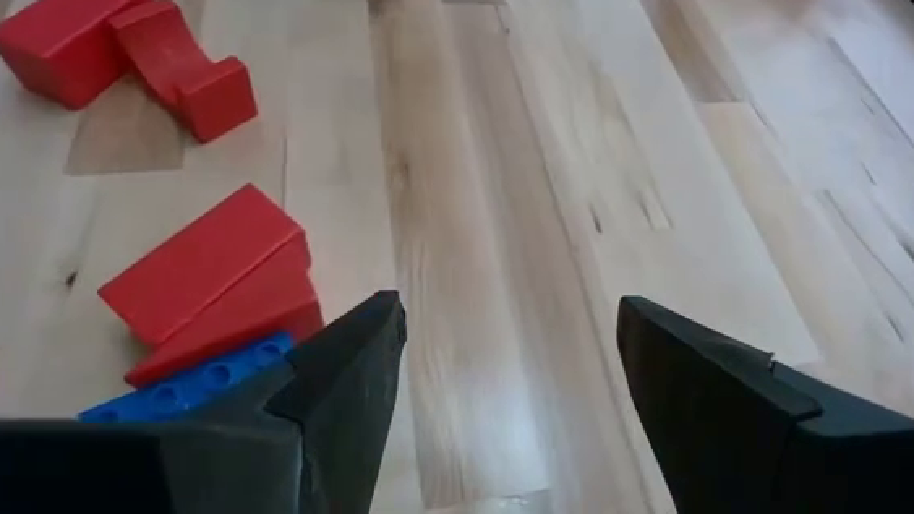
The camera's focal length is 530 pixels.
Suppose someone pokes the red block near <54, 42> so it slides right in the picture; does it go toward the centre or away from the centre of the frame? Toward the centre.
If this photo were flipped left to right, which half would the red block near <54, 42> appear in, right or left? Right.
